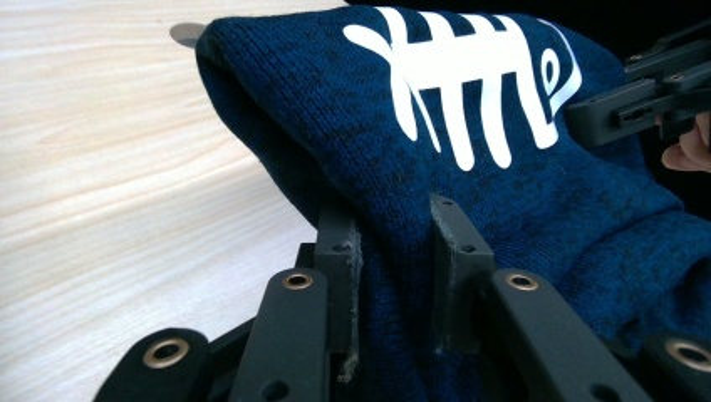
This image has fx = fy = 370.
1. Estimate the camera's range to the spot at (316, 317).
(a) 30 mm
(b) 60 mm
b
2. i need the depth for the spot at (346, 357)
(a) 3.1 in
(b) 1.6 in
a
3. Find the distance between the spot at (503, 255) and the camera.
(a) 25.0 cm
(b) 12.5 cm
b
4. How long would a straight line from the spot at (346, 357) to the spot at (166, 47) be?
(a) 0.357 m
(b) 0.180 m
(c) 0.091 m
a
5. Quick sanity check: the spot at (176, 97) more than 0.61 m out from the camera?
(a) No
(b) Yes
a
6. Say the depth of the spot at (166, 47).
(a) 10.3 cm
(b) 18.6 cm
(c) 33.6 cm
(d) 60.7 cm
c
